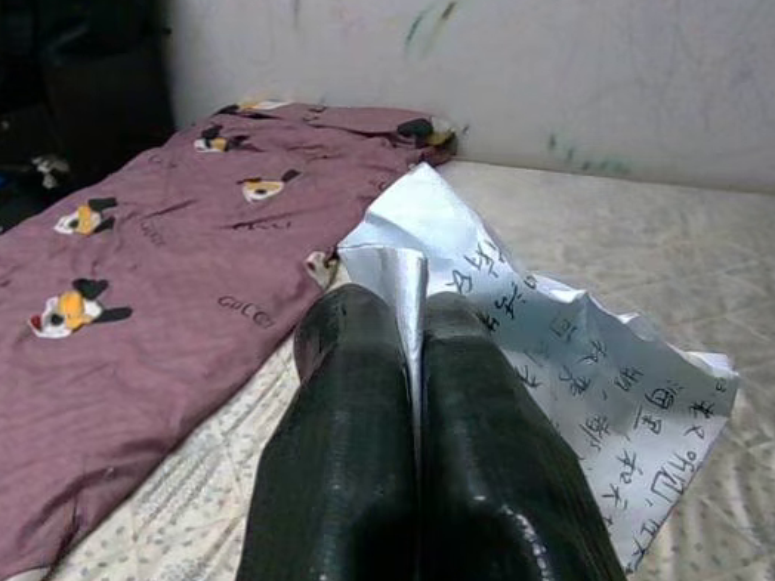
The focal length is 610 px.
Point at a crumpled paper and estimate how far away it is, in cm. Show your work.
Position in the image: (571, 340)
Endpoints: (405, 175), (691, 479)
Span in pixels = sqrt((691 - 405)^2 + (479 - 175)^2) = 417 px
Physical span: about 7.4 cm
Depth = focal length * physical span / span in pixels = 610 * 7.4 / 417 = 10.8 cm
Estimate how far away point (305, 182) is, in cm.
114.4
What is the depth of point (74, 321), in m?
0.808
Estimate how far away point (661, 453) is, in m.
0.106
